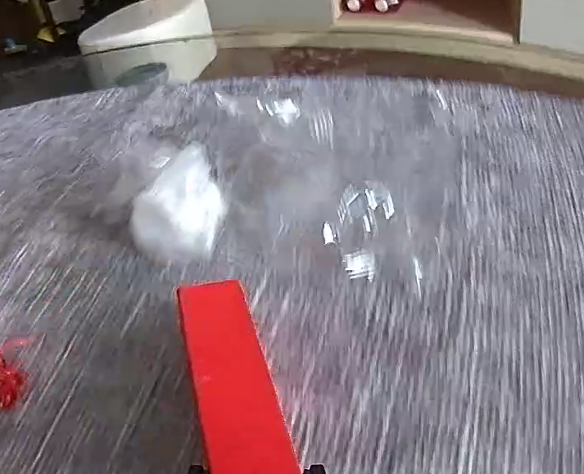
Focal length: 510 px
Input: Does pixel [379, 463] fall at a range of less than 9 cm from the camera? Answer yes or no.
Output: No
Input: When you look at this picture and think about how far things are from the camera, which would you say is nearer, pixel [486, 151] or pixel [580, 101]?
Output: pixel [486, 151]
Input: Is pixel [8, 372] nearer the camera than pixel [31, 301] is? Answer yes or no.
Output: Yes
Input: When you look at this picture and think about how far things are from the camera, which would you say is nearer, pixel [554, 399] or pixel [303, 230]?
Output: pixel [554, 399]
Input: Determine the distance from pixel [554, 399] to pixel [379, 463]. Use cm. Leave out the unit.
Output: 6
